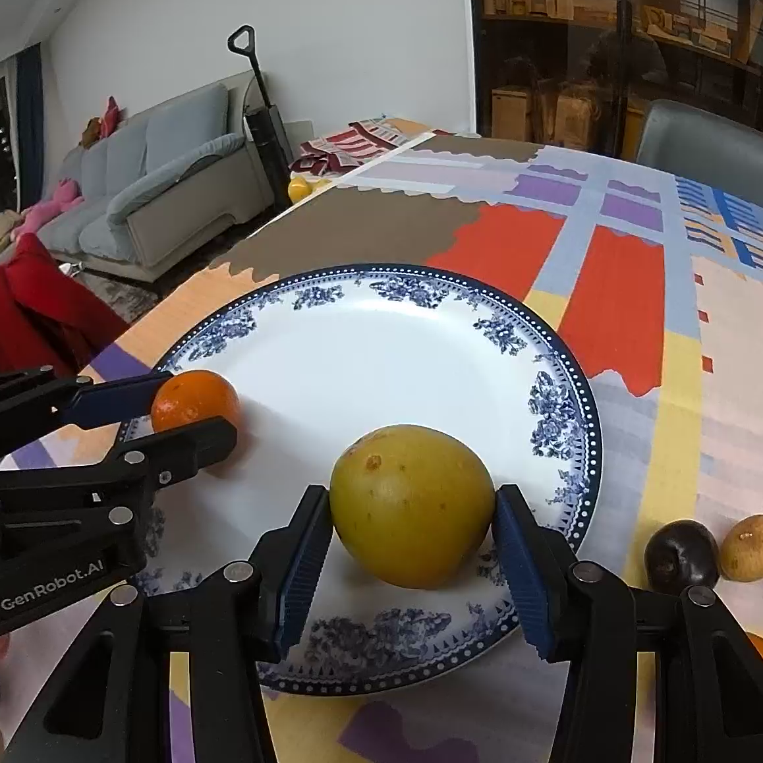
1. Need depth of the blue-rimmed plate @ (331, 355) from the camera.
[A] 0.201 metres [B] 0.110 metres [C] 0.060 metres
[A] 0.201 metres
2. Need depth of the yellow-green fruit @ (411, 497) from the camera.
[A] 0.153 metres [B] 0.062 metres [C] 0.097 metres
[C] 0.097 metres
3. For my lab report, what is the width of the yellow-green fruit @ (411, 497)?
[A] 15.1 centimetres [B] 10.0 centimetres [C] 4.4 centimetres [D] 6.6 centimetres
[C] 4.4 centimetres
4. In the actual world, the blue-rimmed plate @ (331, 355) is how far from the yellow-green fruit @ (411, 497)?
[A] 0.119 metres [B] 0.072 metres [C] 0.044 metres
[A] 0.119 metres
